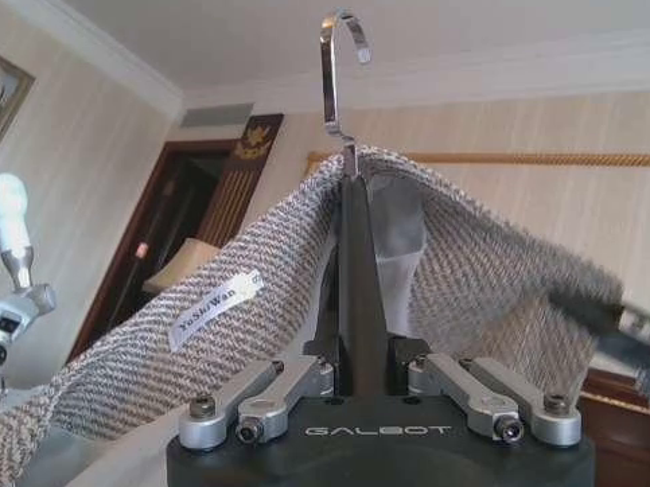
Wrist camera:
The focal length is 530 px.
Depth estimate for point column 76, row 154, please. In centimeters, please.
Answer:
349.9 centimeters.
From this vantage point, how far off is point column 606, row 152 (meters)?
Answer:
1.964 meters.
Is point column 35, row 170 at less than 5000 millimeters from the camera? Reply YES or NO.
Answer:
YES.
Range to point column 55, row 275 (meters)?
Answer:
3.482 meters.
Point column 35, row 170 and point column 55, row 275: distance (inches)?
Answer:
27.0 inches.
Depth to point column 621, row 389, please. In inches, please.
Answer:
63.1 inches.
